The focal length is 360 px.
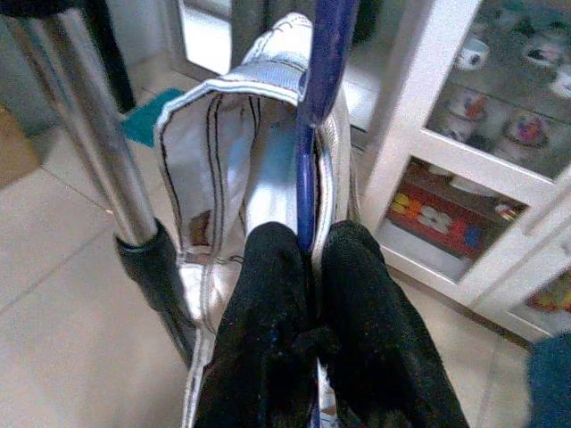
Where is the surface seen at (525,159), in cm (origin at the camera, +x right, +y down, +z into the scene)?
(39.8, -8.5, 60.0)

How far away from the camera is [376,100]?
43.42 inches

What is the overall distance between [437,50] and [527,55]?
14.0 cm

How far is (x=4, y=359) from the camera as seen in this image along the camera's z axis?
0.806 m

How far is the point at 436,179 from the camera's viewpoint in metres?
0.748

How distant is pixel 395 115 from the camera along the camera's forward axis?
2.098 ft

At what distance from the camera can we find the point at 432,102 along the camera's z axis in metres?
0.597

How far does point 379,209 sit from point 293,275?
0.772 meters

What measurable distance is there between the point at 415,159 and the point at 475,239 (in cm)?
26.3

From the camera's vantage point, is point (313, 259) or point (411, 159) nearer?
point (313, 259)

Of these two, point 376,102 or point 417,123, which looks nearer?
point 417,123

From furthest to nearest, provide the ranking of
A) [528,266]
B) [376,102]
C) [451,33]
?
[376,102] > [528,266] > [451,33]

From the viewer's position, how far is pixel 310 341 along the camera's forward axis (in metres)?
0.063

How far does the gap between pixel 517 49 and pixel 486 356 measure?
2.218 ft

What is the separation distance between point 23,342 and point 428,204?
1003mm

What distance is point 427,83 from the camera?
22.82 inches

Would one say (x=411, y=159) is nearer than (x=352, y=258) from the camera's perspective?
No

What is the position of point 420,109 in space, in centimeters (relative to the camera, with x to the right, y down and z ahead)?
(22.7, -17.2, 61.3)

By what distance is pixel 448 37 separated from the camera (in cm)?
52.2

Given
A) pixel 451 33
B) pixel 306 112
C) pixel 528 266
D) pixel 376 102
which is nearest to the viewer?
pixel 306 112

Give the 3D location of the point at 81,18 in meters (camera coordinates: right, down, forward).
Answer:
(-0.067, -0.063, 0.117)

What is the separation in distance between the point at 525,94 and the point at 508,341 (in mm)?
612

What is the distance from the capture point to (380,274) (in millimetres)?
70
